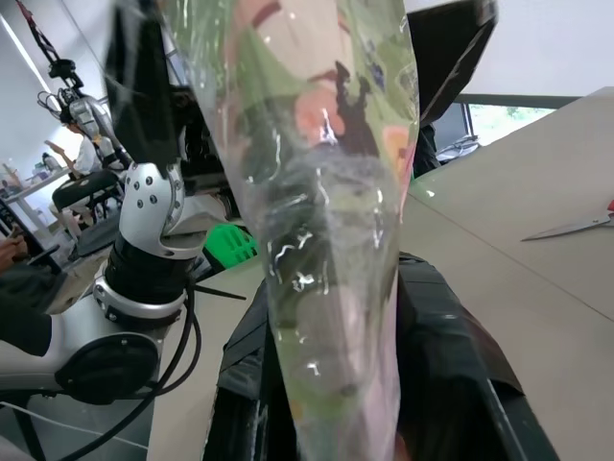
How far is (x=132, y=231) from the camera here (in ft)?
0.82

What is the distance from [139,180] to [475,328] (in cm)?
22.4

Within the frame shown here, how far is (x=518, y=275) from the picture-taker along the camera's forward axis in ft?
1.15

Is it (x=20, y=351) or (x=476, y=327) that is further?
(x=20, y=351)

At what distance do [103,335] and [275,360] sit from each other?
25.2 centimetres

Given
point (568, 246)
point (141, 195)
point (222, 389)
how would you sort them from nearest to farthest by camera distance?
point (222, 389) < point (141, 195) < point (568, 246)

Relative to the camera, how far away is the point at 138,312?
0.886 ft

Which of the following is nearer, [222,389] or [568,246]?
[222,389]

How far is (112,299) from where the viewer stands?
266mm

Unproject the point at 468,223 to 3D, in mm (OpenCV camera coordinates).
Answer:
(199, -8, 450)

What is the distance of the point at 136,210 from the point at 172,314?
0.09 m

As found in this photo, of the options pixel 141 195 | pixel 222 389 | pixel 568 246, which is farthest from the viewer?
pixel 568 246

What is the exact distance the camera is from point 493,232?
414 millimetres

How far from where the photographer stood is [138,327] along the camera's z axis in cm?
27.5

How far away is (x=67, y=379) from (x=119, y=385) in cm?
3.5

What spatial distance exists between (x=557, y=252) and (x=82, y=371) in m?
0.41

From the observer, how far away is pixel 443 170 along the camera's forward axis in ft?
1.98

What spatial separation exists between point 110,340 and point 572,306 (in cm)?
35.6

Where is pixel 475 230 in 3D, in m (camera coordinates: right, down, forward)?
(0.199, 0.000, 0.433)

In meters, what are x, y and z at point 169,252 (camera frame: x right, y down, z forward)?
(-0.089, 0.015, 0.255)

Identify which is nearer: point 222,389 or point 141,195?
point 222,389

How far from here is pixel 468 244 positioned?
41.6cm

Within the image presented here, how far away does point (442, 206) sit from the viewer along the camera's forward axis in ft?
1.66
